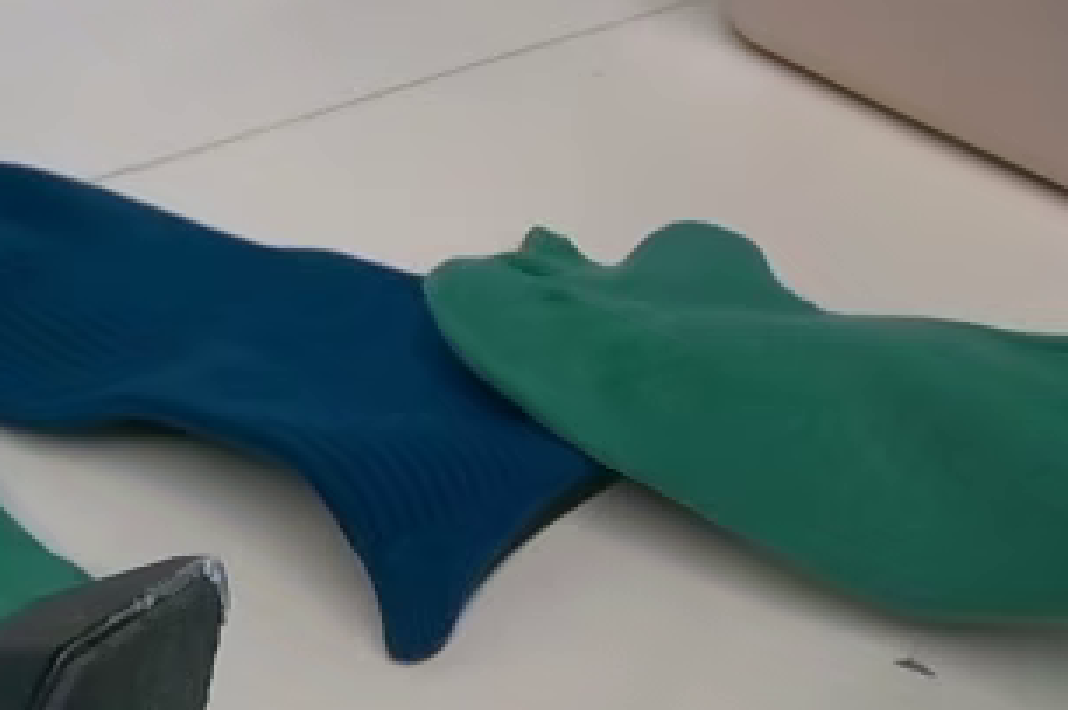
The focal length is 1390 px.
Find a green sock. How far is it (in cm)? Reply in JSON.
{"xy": [964, 470], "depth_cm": 24.4}
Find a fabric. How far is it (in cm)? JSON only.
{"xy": [29, 295], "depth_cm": 28.9}
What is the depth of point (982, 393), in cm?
24.4
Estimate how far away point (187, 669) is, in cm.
9.0
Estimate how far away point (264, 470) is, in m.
0.268
